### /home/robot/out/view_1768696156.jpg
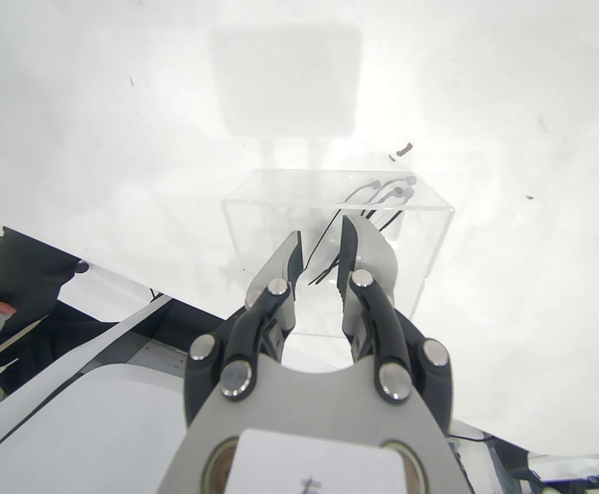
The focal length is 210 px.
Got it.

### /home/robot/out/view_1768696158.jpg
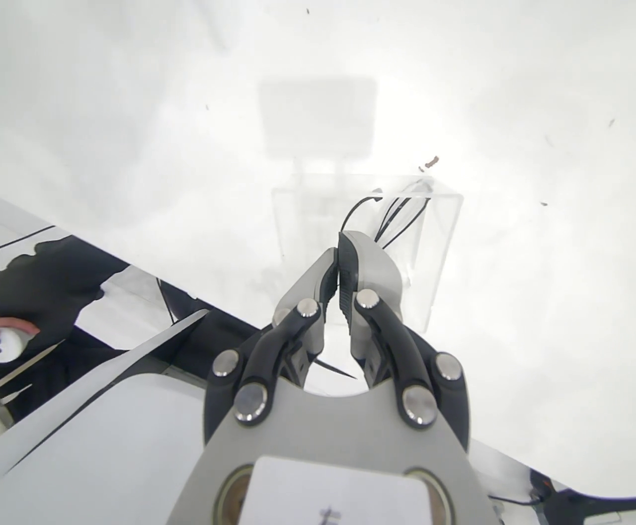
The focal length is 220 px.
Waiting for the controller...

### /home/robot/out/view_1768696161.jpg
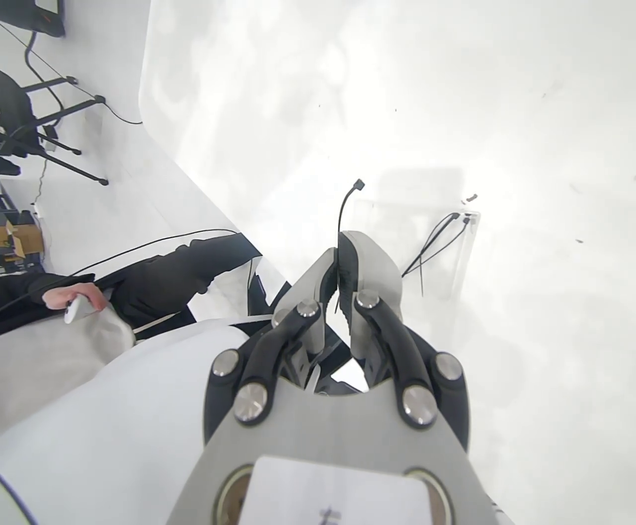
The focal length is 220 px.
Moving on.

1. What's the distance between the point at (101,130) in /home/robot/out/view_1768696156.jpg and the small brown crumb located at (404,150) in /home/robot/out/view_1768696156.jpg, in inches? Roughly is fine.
About 7 in apart.
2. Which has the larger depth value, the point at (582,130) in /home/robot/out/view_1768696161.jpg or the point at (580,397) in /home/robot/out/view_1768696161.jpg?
It's the point at (580,397) in /home/robot/out/view_1768696161.jpg.
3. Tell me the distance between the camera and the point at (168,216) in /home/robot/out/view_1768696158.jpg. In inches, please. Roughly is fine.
Its depth is about 7 in.
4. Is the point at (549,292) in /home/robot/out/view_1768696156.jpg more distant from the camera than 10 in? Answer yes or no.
no
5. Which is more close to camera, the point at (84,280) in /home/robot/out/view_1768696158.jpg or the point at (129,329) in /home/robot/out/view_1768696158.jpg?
Pretty sure it's the point at (84,280) in /home/robot/out/view_1768696158.jpg.
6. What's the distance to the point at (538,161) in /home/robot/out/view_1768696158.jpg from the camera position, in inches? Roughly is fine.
Approximately 5 in.
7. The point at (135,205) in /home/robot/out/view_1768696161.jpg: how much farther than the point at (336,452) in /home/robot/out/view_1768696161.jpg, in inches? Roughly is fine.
About 67 in.
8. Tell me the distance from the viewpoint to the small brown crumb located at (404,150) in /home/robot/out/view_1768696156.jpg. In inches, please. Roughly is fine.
Roughly 4 in.
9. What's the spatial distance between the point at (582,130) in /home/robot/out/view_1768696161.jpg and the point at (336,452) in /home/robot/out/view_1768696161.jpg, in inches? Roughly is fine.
9 in
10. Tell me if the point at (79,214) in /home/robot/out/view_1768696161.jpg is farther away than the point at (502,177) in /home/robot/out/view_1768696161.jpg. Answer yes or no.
yes
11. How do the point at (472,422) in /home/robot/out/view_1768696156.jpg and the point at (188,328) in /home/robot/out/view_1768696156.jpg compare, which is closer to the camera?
Looks like the point at (472,422) in /home/robot/out/view_1768696156.jpg.
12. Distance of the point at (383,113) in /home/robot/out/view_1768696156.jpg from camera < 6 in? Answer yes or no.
yes
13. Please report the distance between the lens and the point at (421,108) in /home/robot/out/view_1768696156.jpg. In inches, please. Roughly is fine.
4 in from the camera.
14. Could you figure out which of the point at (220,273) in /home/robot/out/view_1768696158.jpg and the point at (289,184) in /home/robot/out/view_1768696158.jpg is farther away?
The point at (220,273) in /home/robot/out/view_1768696158.jpg is deeper.
